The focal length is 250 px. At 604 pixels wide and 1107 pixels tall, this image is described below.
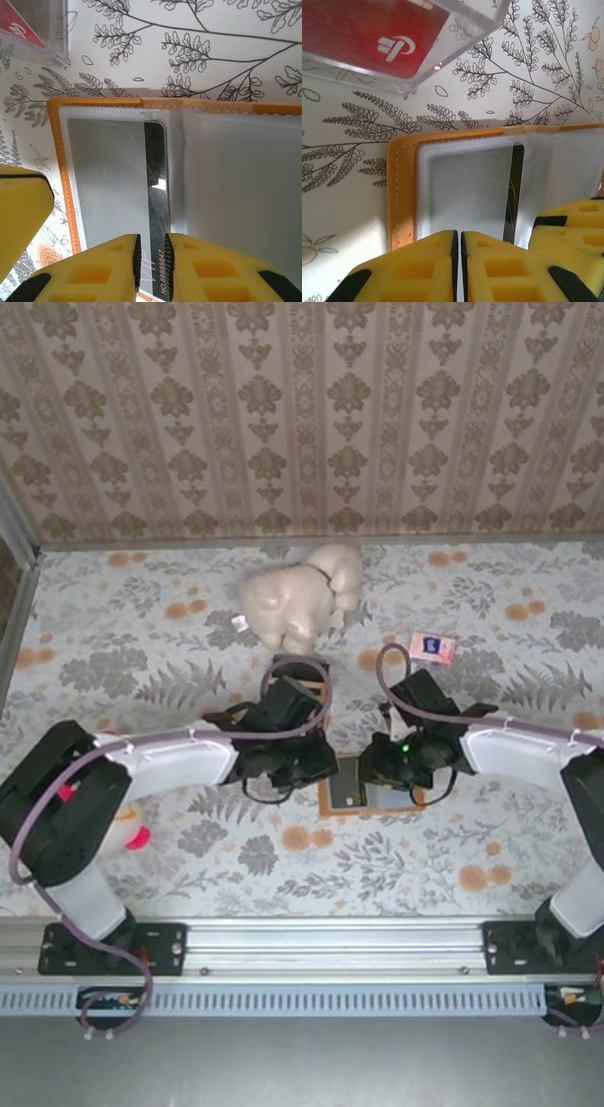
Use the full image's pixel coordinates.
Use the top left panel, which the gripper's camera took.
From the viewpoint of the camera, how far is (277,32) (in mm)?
70

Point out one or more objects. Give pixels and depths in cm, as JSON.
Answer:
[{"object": "dark credit card", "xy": [155, 176], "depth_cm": 9.8}]

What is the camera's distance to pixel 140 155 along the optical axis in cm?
10.0

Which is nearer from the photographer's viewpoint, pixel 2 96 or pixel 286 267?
pixel 286 267

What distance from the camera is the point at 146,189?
10.3 cm

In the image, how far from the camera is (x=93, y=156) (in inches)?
4.54

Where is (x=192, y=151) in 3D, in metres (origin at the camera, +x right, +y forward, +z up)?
(0.015, 0.089, 0.000)

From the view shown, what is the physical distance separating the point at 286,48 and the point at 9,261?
11.6cm

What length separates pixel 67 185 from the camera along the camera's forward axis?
13.8 cm

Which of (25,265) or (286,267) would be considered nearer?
(286,267)

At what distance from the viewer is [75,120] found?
0.116 metres

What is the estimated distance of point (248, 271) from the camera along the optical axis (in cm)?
6.2

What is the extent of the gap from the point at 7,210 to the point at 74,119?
48 millimetres

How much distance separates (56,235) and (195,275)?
0.464ft

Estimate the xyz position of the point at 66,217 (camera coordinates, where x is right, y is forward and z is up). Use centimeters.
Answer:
(-5.6, 16.1, -4.4)

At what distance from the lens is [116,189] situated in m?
0.113

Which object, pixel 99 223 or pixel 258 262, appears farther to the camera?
pixel 99 223

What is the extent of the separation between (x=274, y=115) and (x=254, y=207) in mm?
31
